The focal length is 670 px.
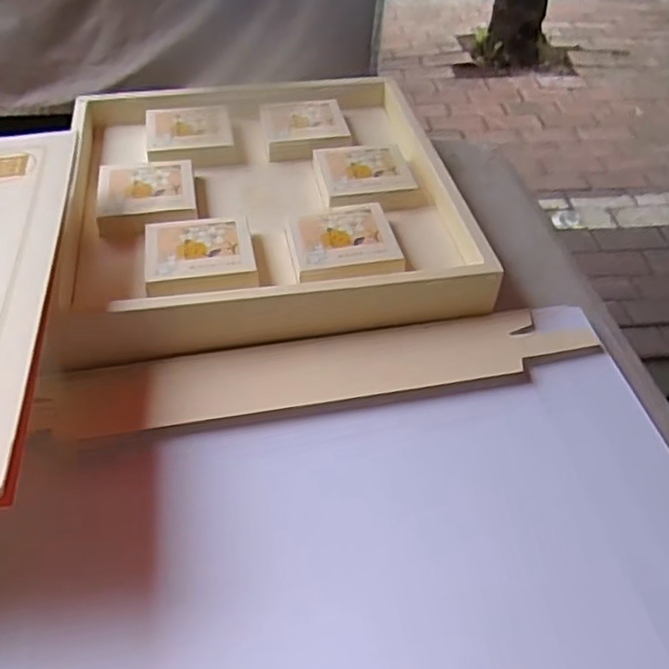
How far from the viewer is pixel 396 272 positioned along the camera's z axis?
539 mm

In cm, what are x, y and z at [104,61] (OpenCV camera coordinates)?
(-71.7, -85.4, 208.3)

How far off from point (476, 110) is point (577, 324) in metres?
2.342

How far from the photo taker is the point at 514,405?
493 mm

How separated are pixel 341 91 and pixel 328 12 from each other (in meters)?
1.468

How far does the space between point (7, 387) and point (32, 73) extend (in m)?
2.025

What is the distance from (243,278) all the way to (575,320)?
0.901 feet

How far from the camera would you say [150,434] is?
1.488ft

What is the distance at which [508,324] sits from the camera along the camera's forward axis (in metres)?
0.550

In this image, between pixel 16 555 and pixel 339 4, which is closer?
pixel 16 555

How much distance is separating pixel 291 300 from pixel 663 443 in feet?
0.963

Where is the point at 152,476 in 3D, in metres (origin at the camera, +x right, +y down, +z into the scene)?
(-0.119, 0.093, 0.436)

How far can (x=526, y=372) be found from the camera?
0.513 metres

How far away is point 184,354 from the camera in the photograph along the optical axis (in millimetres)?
520

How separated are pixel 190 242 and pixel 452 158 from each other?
0.365 metres

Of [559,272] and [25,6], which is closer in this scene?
[559,272]

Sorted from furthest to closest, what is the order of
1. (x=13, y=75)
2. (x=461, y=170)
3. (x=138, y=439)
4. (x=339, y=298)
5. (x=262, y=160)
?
(x=13, y=75) → (x=461, y=170) → (x=262, y=160) → (x=339, y=298) → (x=138, y=439)

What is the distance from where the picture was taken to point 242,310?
0.526m

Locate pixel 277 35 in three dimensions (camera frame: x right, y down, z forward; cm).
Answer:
(-18.0, -93.8, 209.6)

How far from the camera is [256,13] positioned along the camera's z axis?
2069 millimetres

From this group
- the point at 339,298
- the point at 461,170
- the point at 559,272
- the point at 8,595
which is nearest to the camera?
the point at 8,595

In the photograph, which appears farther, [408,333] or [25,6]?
[25,6]

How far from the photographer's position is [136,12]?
201.4 cm
